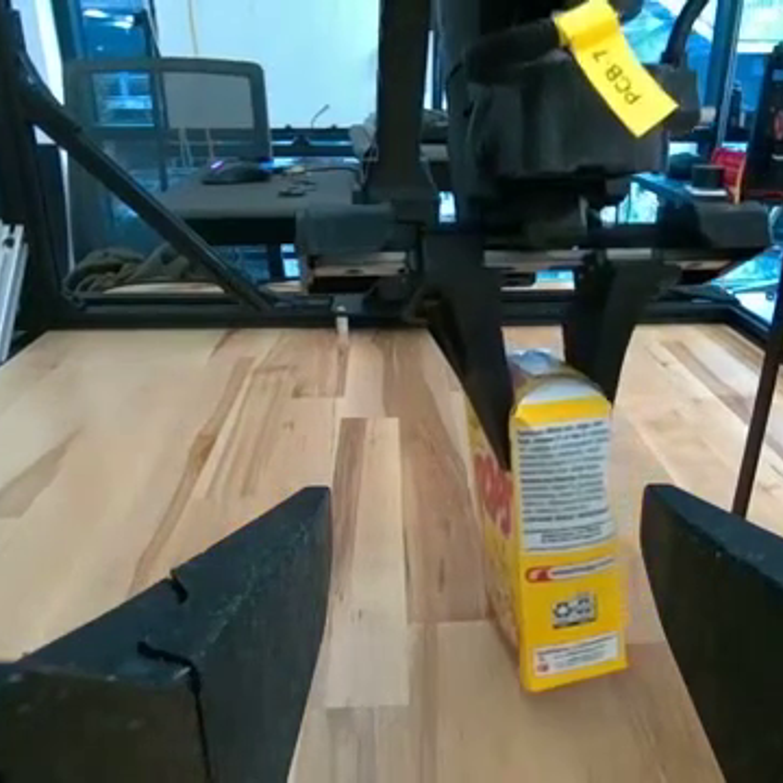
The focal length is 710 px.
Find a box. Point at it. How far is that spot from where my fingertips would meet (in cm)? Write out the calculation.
Where the fingertips would meet: pixel (497, 512), depth ≈ 10.9 cm
Box: pixel (553, 577), depth ≈ 26.3 cm
Ahead = object depth - fingertip depth = 26.3 - 10.9 = 15.4 cm
Right of the fingertips ≈ 3.6 cm
Down from the fingertips ≈ 5.0 cm
Distance = sqrt(ahead^2 + right^2 + down^2) = sqrt(15.4^2 + 3.6^2 + 5.0^2) = 16.6 cm
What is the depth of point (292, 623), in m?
0.085
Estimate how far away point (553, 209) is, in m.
0.258
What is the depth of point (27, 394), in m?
0.584
